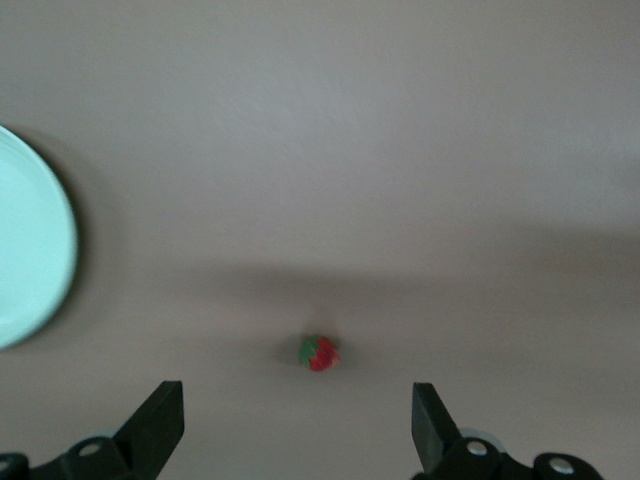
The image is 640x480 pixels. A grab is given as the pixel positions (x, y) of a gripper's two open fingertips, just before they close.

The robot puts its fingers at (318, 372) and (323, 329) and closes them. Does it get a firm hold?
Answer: Yes

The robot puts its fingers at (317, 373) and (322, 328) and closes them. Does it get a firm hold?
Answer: Yes

